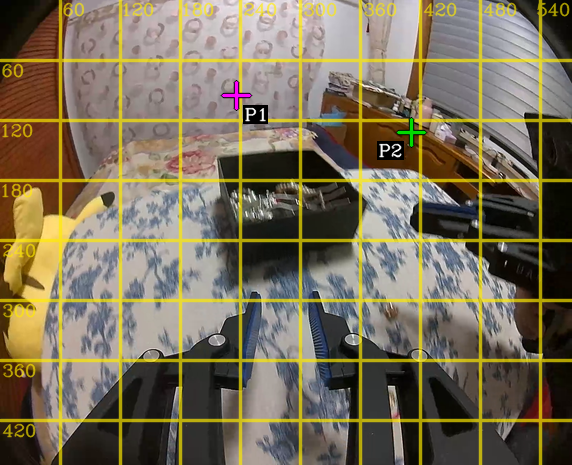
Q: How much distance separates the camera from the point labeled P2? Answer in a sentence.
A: The point labeled P2 is at a depth of 118.6cm.
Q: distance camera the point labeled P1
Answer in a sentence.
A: In camera coordinates, the point labeled P1 has a depth of 162.2cm.
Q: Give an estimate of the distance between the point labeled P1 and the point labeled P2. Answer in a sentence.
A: The actual distance between the point labeled P1 and the point labeled P2 is close to 148.6cm.
